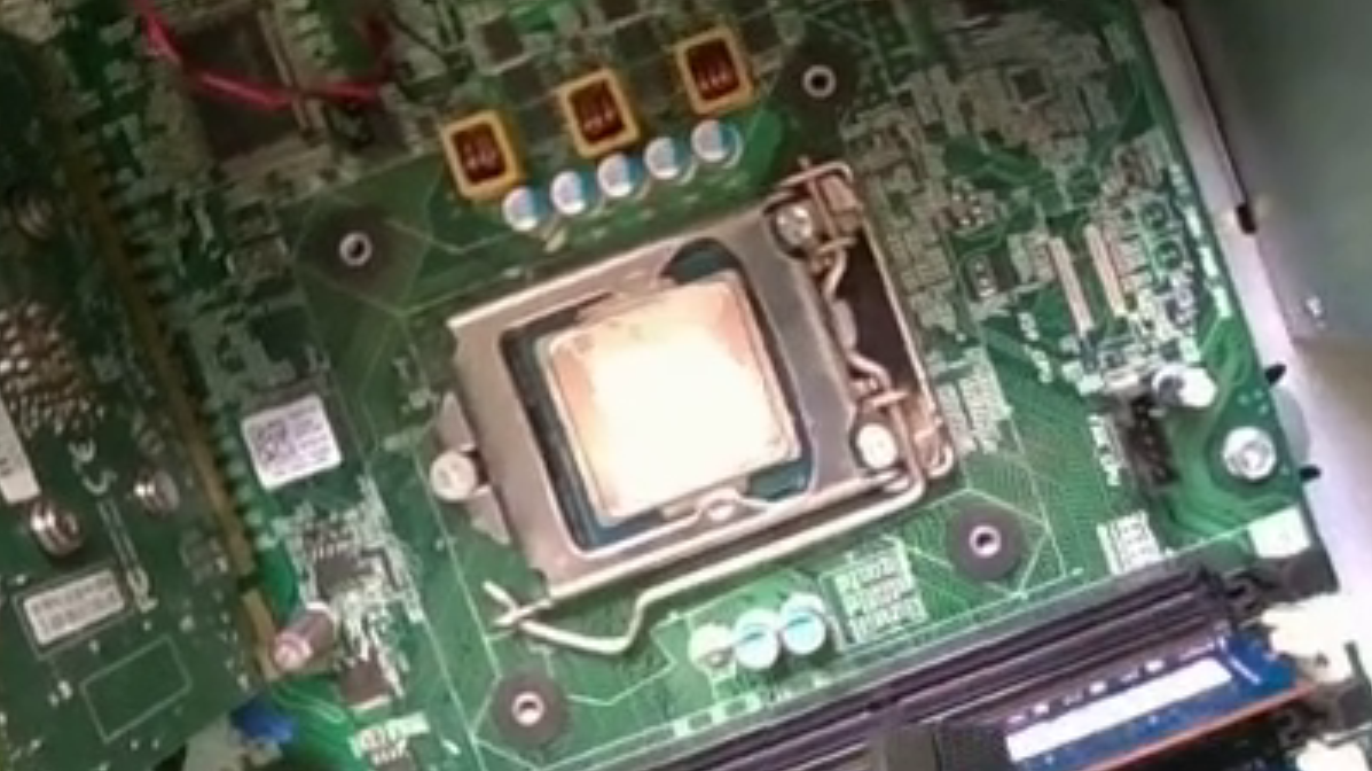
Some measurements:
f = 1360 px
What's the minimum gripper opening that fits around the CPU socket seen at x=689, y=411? roughly 2.8 inches
